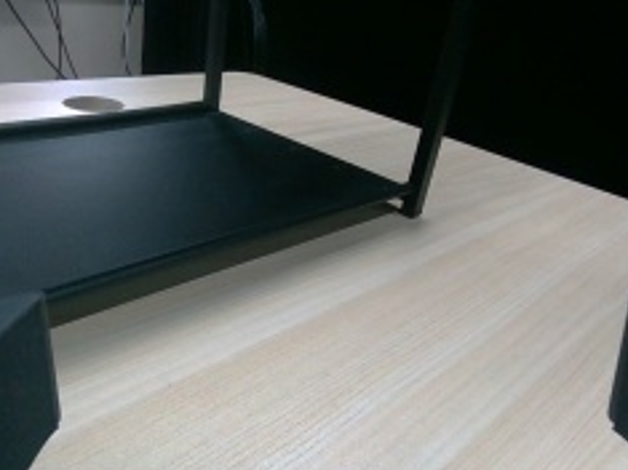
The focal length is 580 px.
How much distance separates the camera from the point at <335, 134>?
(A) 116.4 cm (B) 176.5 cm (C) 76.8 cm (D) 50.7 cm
(D) 50.7 cm
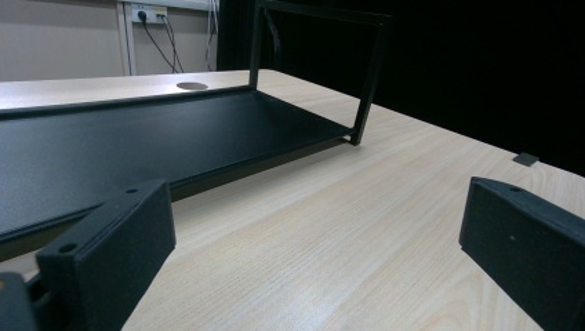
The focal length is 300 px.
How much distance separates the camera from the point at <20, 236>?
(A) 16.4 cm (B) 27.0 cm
(A) 16.4 cm
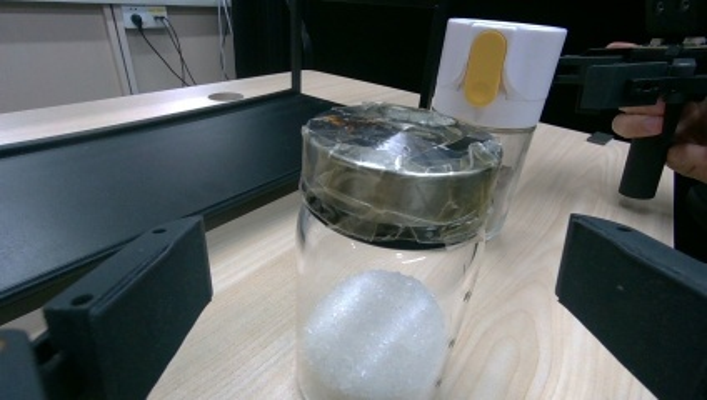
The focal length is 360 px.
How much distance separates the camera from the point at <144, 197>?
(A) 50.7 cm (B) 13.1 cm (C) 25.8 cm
(C) 25.8 cm
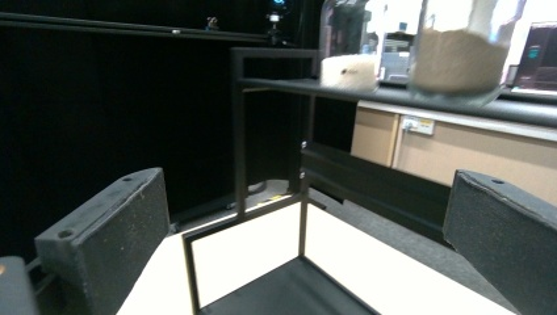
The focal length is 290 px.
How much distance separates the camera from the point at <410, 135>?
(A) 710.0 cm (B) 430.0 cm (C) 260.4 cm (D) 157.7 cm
(D) 157.7 cm
